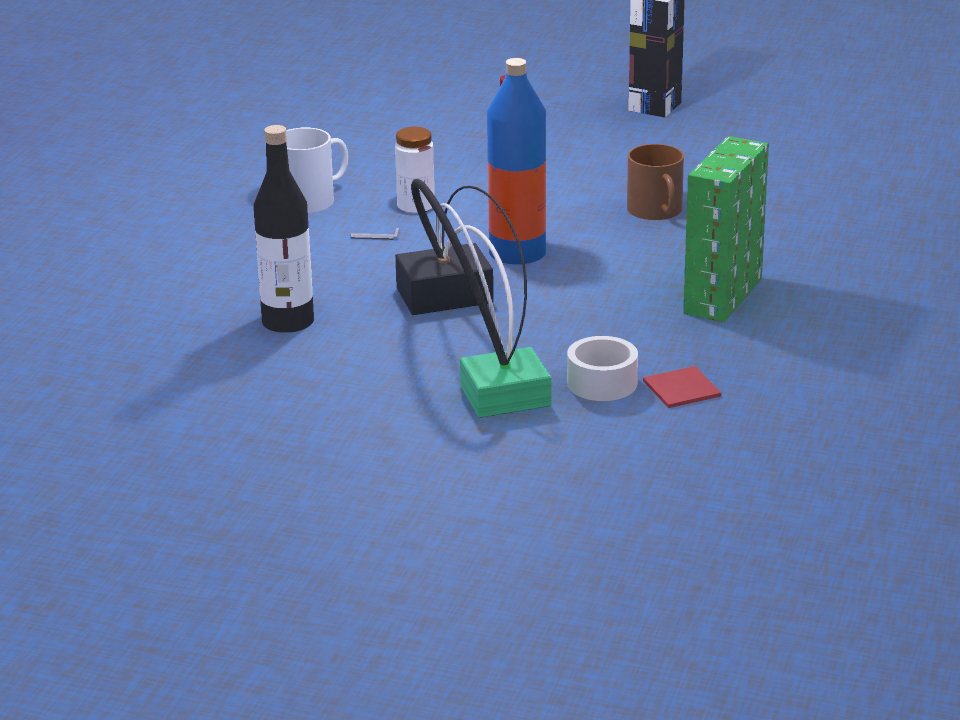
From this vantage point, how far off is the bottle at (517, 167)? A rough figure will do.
11 ft
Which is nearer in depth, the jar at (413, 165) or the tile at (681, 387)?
The tile
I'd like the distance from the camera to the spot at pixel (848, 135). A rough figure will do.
12 ft
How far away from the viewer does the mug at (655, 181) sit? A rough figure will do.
11 ft
